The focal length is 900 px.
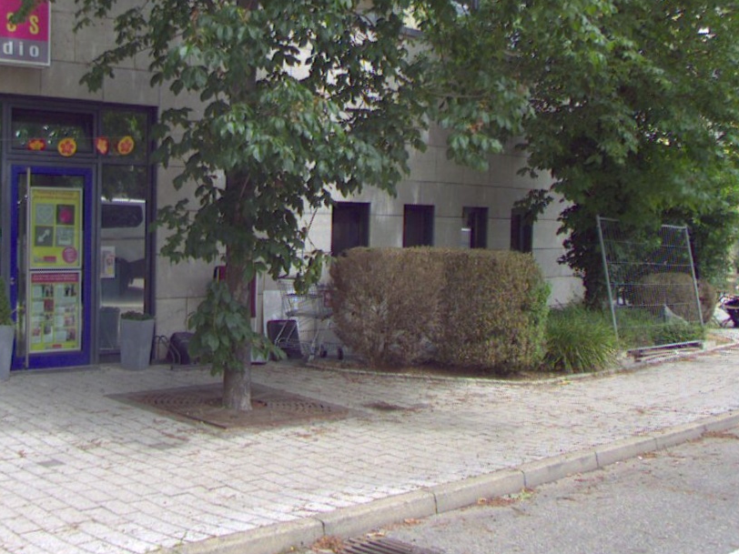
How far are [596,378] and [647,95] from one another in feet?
11.5

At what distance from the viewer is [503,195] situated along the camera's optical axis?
15.6 metres

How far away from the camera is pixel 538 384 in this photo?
34.7 ft

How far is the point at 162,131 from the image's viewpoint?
844 centimetres

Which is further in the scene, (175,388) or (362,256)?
(362,256)

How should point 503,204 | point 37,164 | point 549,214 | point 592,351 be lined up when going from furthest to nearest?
point 549,214 > point 503,204 > point 592,351 > point 37,164

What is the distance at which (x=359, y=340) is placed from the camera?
10.8 m

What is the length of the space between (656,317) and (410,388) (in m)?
7.81

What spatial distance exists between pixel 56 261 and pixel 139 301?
118 centimetres

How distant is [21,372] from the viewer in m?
8.98

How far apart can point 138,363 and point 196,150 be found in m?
3.49

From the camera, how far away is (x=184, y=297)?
10487 millimetres

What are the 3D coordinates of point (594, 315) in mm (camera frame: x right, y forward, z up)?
(3058, 13672, -507)

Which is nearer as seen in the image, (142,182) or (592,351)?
(142,182)

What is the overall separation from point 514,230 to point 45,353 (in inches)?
349

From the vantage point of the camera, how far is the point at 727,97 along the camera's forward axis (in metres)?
12.6

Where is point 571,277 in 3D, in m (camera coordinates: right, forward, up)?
(3.58, 17.77, 0.01)

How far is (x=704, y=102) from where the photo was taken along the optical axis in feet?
42.0

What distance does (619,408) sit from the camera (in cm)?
943

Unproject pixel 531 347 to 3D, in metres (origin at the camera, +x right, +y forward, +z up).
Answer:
(1.77, 10.98, -0.77)

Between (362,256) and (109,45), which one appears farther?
(362,256)

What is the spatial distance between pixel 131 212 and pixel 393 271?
3.13 meters

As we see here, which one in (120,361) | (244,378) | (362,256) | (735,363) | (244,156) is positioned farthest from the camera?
(735,363)
